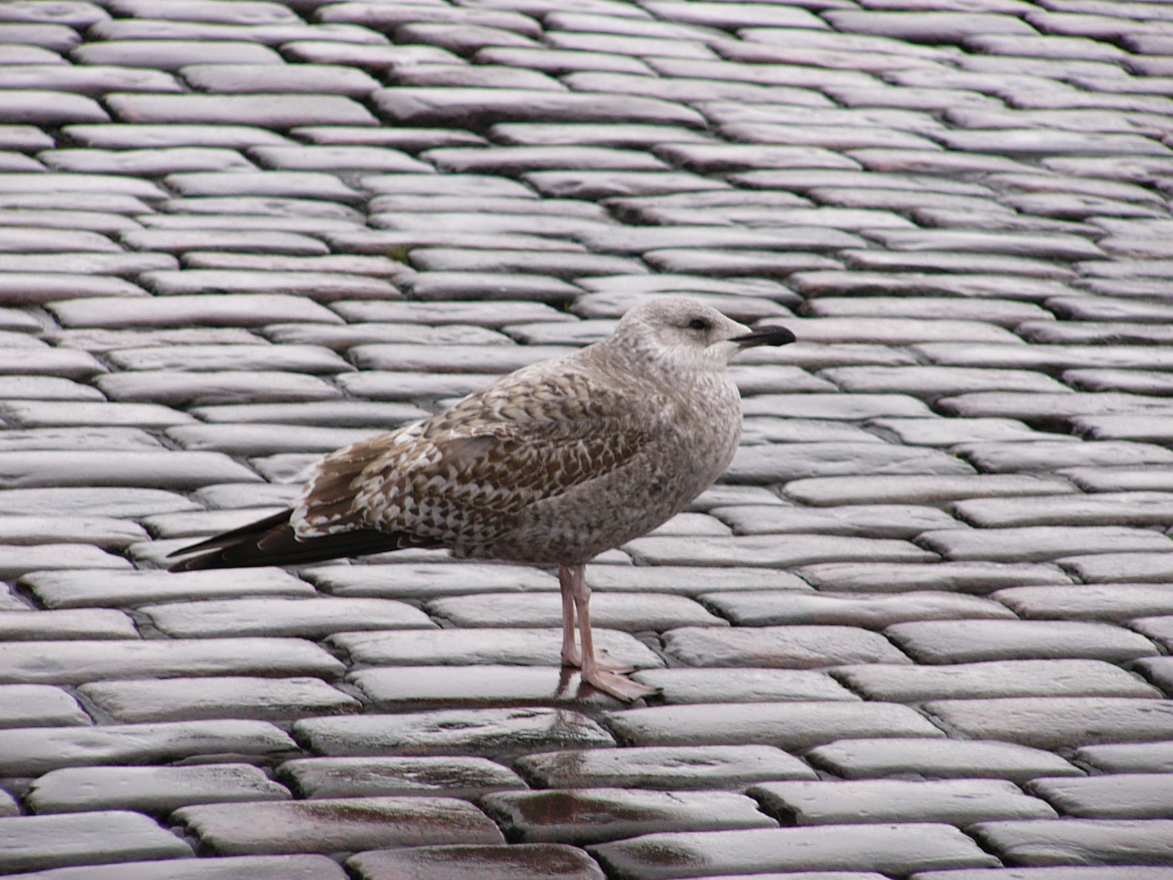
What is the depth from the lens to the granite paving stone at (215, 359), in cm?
811.6
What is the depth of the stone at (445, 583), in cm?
782.5
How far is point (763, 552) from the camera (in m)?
7.945
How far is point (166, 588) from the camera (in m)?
7.711
